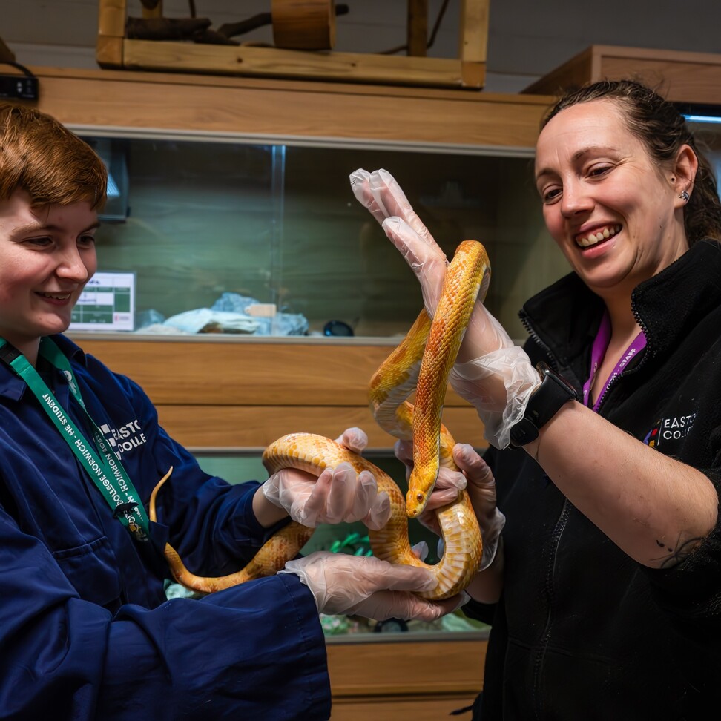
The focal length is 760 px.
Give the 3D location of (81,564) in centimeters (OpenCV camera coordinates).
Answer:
(-37, 27, 102)

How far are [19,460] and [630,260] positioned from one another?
0.97m

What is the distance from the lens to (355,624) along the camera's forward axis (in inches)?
100

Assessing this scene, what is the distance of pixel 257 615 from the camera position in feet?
3.13

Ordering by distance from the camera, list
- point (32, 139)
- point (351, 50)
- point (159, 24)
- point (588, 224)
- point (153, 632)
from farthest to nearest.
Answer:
point (351, 50) → point (159, 24) → point (588, 224) → point (32, 139) → point (153, 632)

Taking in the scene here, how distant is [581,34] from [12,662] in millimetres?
3334

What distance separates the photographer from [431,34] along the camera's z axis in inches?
122

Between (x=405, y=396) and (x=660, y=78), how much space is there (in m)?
1.84

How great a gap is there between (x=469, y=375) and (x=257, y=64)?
69.2 inches

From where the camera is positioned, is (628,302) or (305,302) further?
(305,302)

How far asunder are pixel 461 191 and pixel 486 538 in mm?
1722

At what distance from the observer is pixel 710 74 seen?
2531 mm

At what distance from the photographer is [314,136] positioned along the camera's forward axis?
2475 mm

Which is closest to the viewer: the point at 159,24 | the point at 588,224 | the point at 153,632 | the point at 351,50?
the point at 153,632

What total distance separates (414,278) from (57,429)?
76.1 inches

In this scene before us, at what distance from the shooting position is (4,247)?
1.05 meters

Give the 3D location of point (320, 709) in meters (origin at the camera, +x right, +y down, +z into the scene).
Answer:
(-0.05, 0.44, 0.97)

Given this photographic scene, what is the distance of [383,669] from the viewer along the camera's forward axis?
2439 mm

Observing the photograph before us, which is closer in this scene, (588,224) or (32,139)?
(32,139)

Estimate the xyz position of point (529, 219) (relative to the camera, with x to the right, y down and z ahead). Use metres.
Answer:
(0.64, -0.53, 2.87)

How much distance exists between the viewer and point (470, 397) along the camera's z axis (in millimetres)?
1057

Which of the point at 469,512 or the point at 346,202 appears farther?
the point at 346,202

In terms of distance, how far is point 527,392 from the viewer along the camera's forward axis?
3.13 ft
